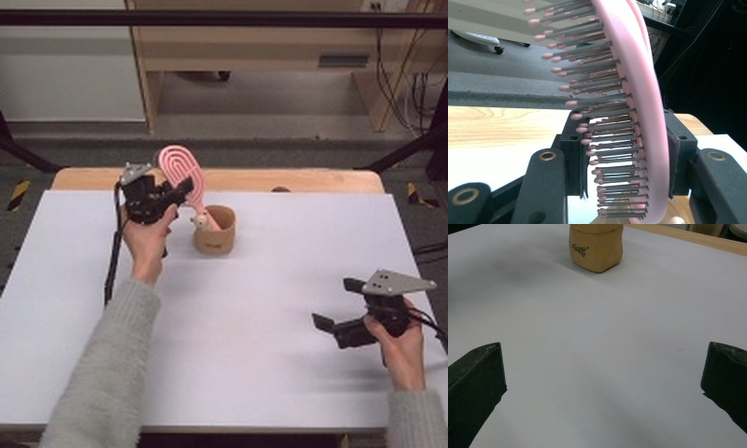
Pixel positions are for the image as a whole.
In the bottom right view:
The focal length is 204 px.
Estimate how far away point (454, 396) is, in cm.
5.9
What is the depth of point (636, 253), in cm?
33.7
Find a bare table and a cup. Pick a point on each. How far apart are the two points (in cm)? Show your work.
Bare table: at (596, 364), depth ≈ 18.9 cm
Cup: at (595, 246), depth ≈ 27.5 cm
Difference in the image plane ≈ 14.8 cm
Depth difference = 27.5 - 18.9 = 8.6 cm
Straight-line distance = √(difference in the image plane² + depth difference²) = √(14.8² + 8.6²) = 17.1 cm
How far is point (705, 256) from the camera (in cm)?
30.9
